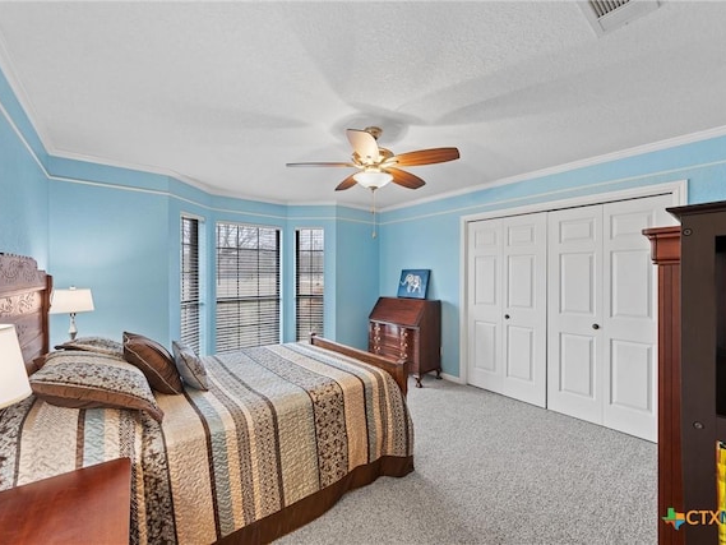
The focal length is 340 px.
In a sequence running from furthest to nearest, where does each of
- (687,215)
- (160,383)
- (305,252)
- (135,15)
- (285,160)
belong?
(305,252), (285,160), (160,383), (135,15), (687,215)

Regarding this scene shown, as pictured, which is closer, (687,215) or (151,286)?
(687,215)

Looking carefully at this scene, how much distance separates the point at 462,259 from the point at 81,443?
382 cm

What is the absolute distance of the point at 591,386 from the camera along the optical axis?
125 inches

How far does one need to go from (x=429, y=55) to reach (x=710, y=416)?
5.59ft

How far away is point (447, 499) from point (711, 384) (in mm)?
1696

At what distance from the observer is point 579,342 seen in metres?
3.27

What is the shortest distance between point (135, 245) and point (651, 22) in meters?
4.04

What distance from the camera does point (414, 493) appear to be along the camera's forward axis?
2158 millimetres

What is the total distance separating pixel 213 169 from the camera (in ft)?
11.3

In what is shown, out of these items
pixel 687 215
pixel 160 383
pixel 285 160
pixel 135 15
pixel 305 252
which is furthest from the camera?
pixel 305 252

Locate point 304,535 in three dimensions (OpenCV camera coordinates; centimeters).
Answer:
(-31, 141, 182)

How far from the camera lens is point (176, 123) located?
240cm

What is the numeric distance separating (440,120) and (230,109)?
54.7 inches

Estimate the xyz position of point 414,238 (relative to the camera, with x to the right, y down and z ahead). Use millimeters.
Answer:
(741, -500, 4889)

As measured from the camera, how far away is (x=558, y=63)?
170cm

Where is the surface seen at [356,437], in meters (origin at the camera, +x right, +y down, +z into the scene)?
(-0.04, 1.03, 2.13)

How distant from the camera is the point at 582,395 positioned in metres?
3.24

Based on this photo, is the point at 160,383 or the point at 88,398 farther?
the point at 160,383

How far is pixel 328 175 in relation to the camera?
366 cm

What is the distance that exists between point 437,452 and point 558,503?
846 mm

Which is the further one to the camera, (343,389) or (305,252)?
(305,252)

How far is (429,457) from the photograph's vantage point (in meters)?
2.58
